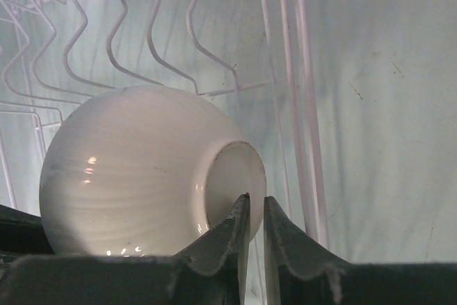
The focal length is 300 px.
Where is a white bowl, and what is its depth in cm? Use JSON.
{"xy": [152, 163], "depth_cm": 13.4}
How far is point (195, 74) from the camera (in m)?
0.248
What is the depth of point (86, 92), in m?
0.295
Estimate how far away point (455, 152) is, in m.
0.188
